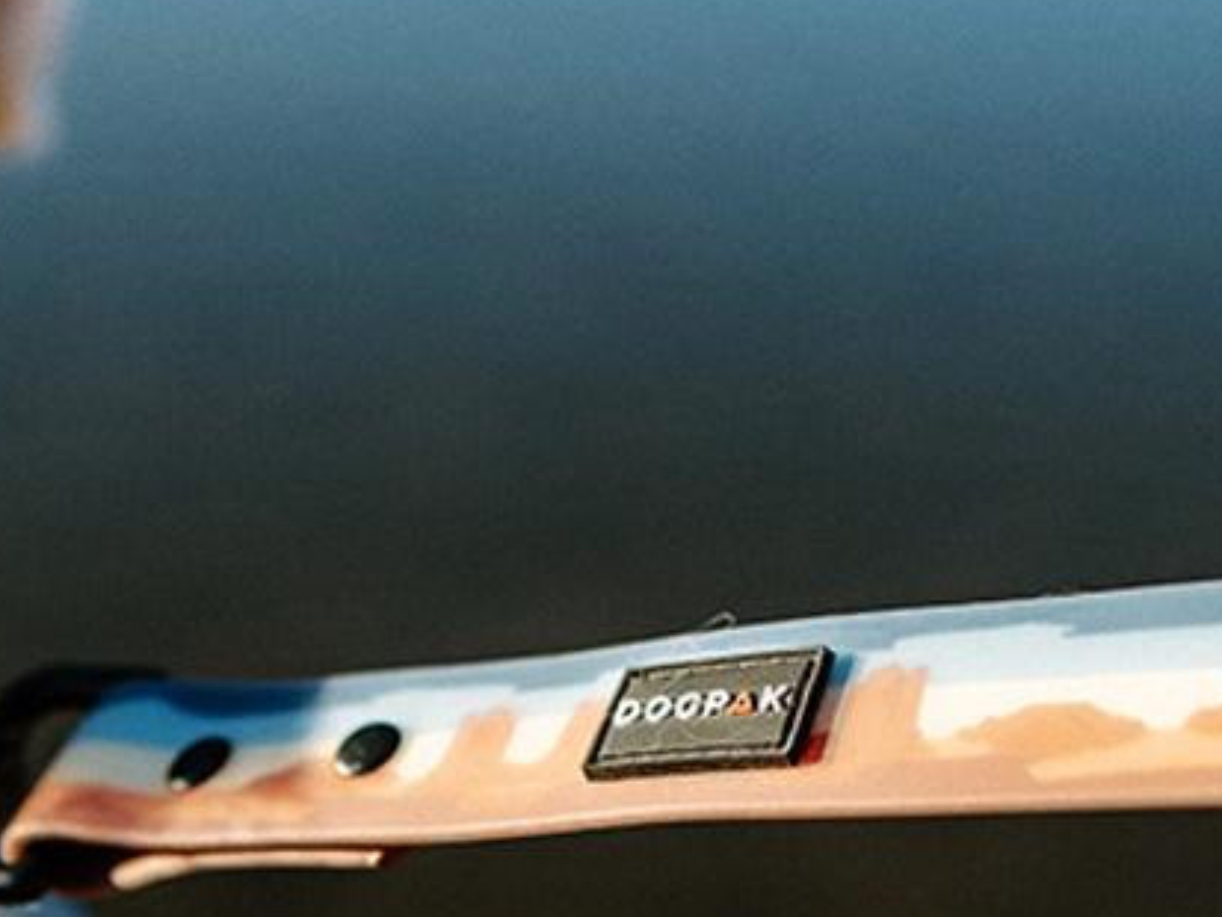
Q: dist the rectangular logo patch at pixel x=711, y=714 to point x=1196, y=604?
A: About 54mm.
Q: Can you tell how far the rectangular logo patch at pixel x=711, y=714 is from the camera?
A: About 417mm.
Q: please estimate depth for point x=430, y=773
A: About 442mm.
